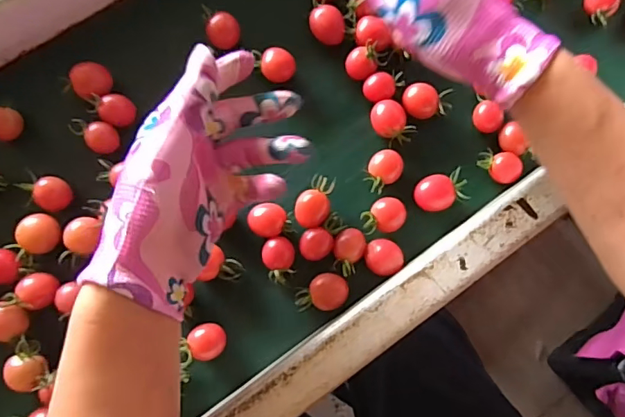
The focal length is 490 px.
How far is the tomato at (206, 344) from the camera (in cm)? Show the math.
Endpoints: (186, 341), (226, 341)
Real span ≈ 2.9 cm
Span in pixels = 226 − 186 = 40 px
Depth = focal length × real span / span in pixels = 490 × 2.9 / 40 = 35.5 cm
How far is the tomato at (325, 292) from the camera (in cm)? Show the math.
Endpoints: (296, 293), (349, 293)
Real span ≈ 3.9 cm
Span in pixels = 349 − 296 = 53 px
Depth = focal length × real span / span in pixels = 490 × 3.9 / 53 = 36.1 cm
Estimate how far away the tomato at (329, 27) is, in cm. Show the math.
Endpoints: (327, 4), (327, 45)
Real span ≈ 3.3 cm
Span in pixels = 45 − 4 = 41 px
Depth = focal length × real span / span in pixels = 490 × 3.3 / 41 = 39.4 cm
